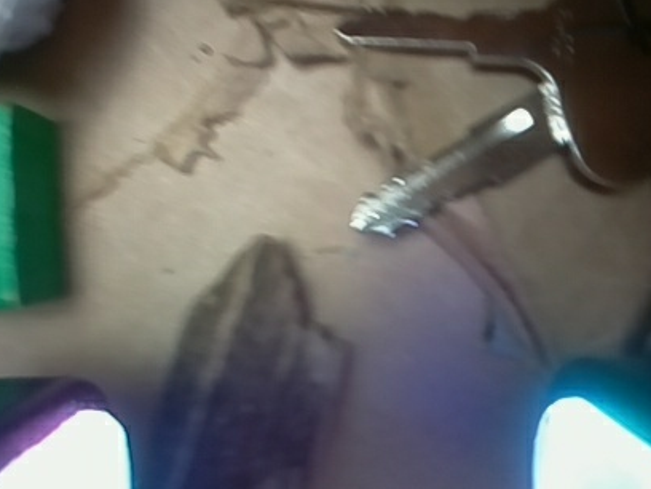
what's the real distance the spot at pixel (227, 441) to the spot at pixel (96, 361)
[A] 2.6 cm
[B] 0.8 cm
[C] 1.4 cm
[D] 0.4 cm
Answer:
[A]
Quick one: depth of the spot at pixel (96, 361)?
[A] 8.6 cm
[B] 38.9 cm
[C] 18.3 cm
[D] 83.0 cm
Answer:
[A]
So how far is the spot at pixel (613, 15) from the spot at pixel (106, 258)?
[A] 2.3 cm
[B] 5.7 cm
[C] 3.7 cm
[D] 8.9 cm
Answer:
[D]
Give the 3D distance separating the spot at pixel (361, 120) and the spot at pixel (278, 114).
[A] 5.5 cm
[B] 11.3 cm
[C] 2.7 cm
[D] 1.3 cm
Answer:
[D]
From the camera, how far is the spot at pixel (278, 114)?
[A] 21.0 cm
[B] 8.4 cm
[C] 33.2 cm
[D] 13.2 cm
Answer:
[B]
